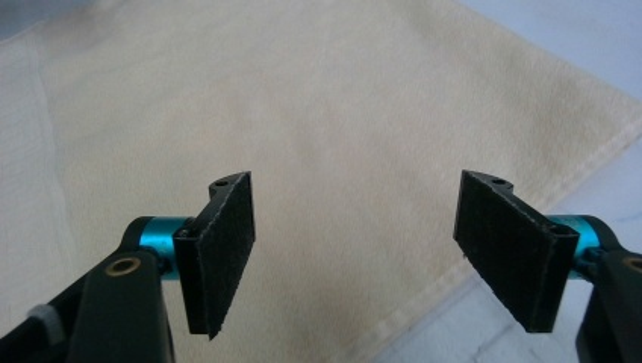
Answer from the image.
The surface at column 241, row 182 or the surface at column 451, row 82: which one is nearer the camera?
The surface at column 241, row 182.
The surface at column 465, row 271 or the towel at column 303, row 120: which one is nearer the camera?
The surface at column 465, row 271.
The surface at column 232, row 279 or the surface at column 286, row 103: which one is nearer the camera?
The surface at column 232, row 279.
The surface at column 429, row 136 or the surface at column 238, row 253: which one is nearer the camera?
The surface at column 238, row 253.
